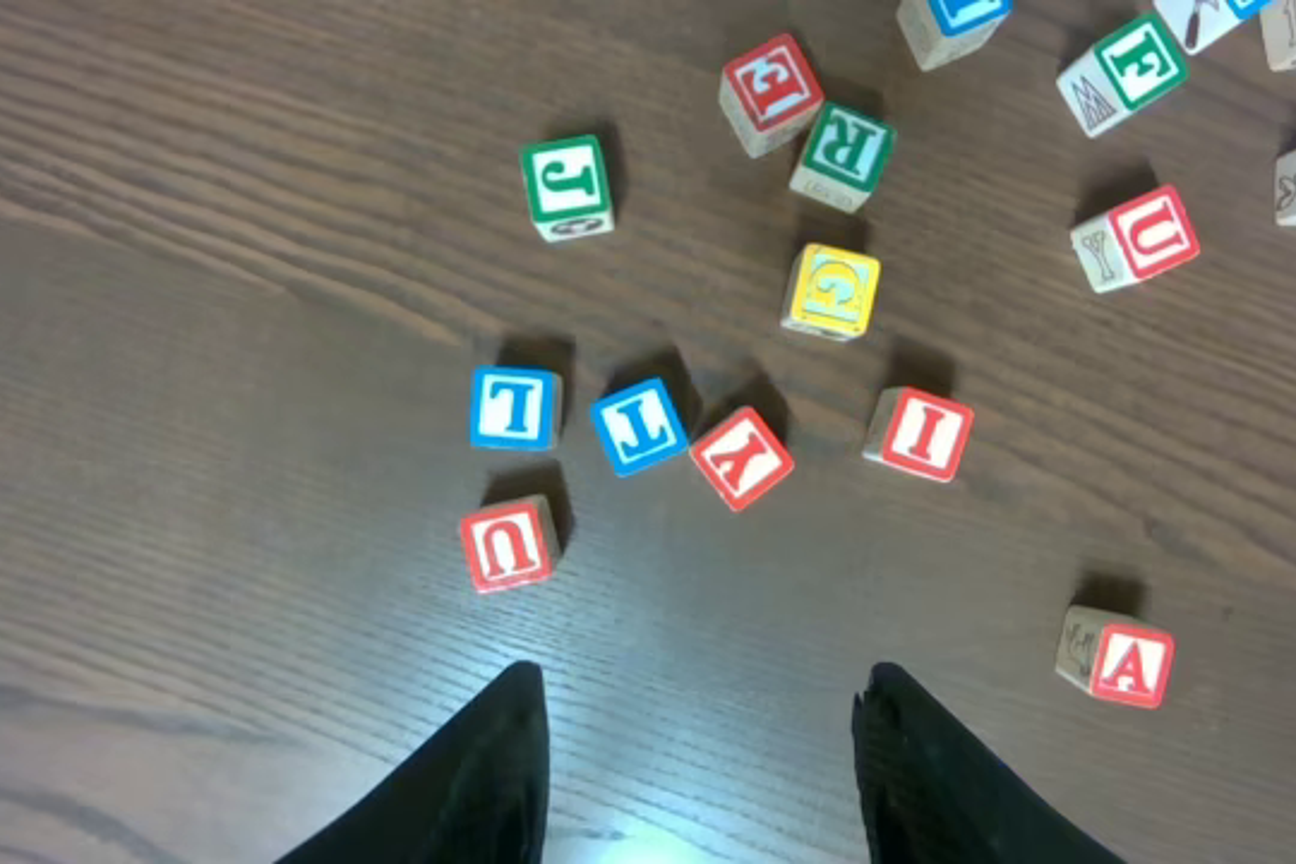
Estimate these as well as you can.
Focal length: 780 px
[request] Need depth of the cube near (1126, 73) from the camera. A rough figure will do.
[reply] 30 centimetres.
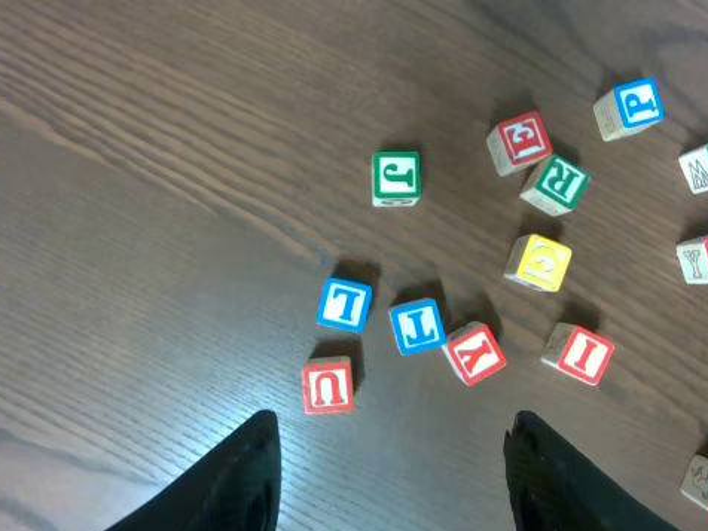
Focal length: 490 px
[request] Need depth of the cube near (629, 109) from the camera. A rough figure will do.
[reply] 32 centimetres.
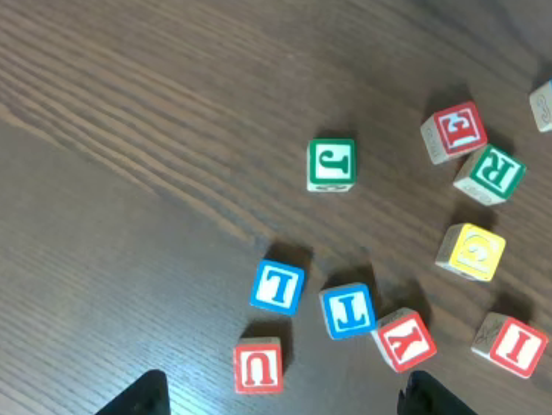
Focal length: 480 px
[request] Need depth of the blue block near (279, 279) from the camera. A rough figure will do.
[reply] 31 centimetres.
